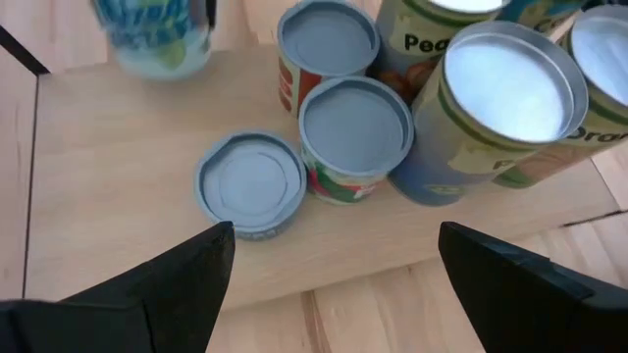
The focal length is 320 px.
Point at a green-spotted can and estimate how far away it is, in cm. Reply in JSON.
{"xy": [356, 131], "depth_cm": 18.4}
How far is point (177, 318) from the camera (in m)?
0.069
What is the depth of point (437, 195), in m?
0.203
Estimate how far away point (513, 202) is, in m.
0.231
